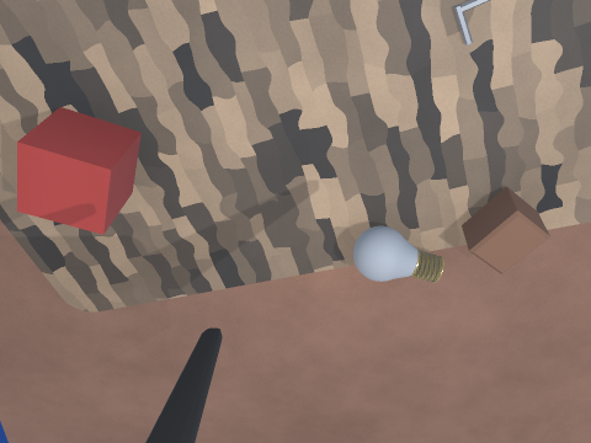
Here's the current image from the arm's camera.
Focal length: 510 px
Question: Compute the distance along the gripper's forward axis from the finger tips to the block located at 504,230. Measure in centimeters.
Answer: roughly 10.0 centimeters

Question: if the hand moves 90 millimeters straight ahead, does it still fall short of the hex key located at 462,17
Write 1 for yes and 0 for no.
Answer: 1

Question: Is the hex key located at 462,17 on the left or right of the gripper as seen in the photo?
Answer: right

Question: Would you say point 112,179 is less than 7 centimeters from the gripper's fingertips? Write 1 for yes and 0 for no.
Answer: 0

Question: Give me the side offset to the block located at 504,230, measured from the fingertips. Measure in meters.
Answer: right by 0.052 meters

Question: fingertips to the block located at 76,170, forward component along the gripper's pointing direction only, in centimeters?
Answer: roughly 9.1 centimeters

